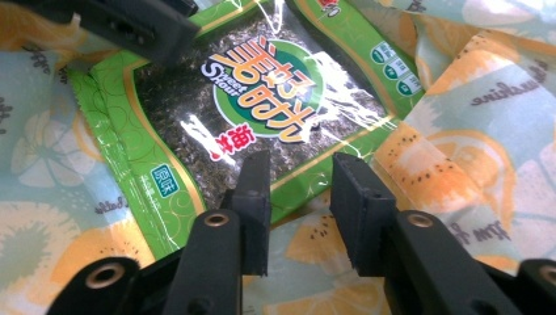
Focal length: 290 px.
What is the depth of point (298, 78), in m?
0.127
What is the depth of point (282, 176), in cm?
11.3
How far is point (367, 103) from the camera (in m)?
0.122
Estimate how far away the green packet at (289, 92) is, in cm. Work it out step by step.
Actual span ≈ 13.0 cm
Edge pixels: (115, 174), (389, 46)
Span in pixels = √((389 - 115)² + (174 - 46)²) = 302 px
Distance = focal length × actual span / span in pixels = 290 × 13.0 / 302 = 12.5 cm
